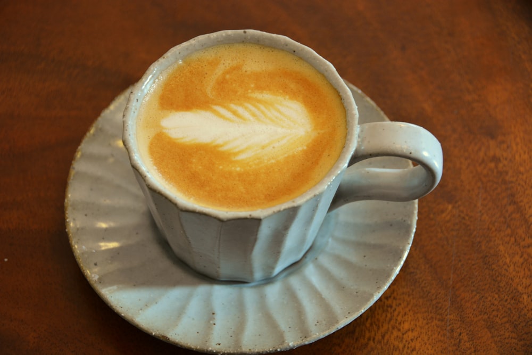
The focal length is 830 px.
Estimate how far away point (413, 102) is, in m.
0.389
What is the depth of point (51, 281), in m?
0.333
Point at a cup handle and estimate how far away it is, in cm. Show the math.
Pixel: (391, 178)
Edges: (329, 208), (439, 143)
Size in the image = √((439 − 329)² + (208 − 143)²) = 128 px
Actual size ≈ 4.6 cm
Distance from the camera = focal length × actual size ÷ size in the image = 830 × 4.6 ÷ 128 = 29.8 cm
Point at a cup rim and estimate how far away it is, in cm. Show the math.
Pixel: (234, 39)
Edges: (124, 122), (357, 110)
Size in the image = √((357 − 124)² + (122 − 110)²) = 233 px
Actual size ≈ 8.6 cm
Distance from the camera = focal length × actual size ÷ size in the image = 830 × 8.6 ÷ 233 = 30.6 cm
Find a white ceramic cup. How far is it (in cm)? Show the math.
Pixel: (296, 216)
Edges: (149, 208), (439, 149)
Size in the image = √((439 − 149)² + (208 − 149)²) = 296 px
Actual size ≈ 10.7 cm
Distance from the camera = focal length × actual size ÷ size in the image = 830 × 10.7 ÷ 296 = 30.0 cm
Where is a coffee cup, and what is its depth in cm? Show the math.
Pixel: (258, 152)
Edges: (123, 136), (442, 168)
Size in the image = √((442 − 123)² + (168 − 136)²) = 321 px
Actual size ≈ 11.9 cm
Distance from the camera = focal length × actual size ÷ size in the image = 830 × 11.9 ÷ 321 = 30.8 cm
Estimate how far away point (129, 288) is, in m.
0.317
